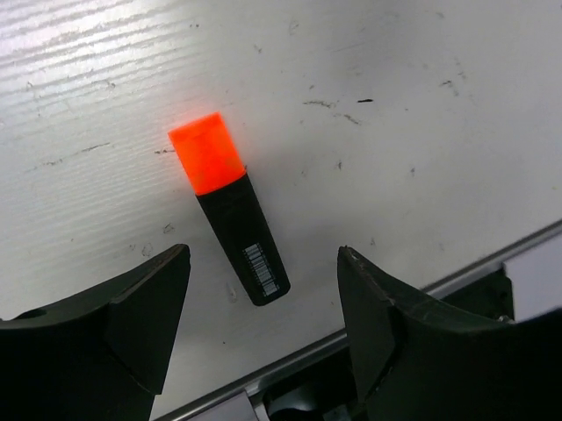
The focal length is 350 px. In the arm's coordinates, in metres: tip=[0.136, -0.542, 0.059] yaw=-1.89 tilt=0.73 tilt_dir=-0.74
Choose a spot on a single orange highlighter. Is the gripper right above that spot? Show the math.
Single orange highlighter: pixel (230, 206)
Spot straight below the gripper: (244, 234)
Offset right in the image ~ -0.007 m
Offset up in the image ~ 0.016 m
Image right, in the arm's axes = (cos(yaw), sin(yaw)) = (cos(-1.89), sin(-1.89)) = (-0.314, -0.949)
Image up, in the arm's axes = (-sin(yaw), cos(yaw)) = (0.949, -0.314)
Move = offset right * image right + offset up * image up = -0.007 * (-0.314, -0.949) + 0.016 * (0.949, -0.314) = (0.017, 0.002) m
Target = tip + move = (0.136, -0.542) + (0.017, 0.002) = (0.153, -0.540) m
Length of the move = sqrt(0.017**2 + 0.002**2) = 0.017 m
Lined up (within 0.02 m)? 0.017 < 0.02, so yes
